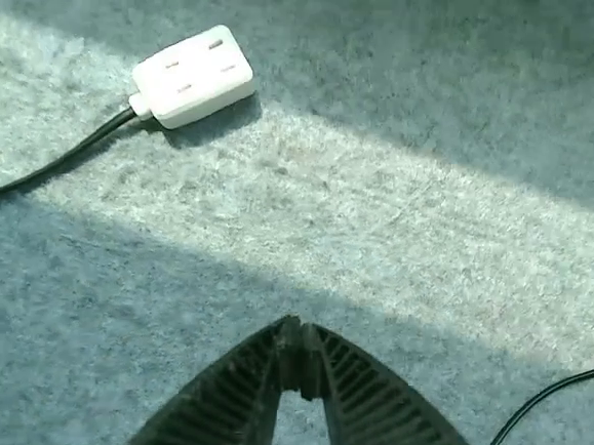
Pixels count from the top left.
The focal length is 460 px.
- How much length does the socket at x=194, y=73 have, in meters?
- My estimate is 0.057 m.
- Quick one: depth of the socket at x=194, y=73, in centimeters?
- I'd estimate 20.9 cm.
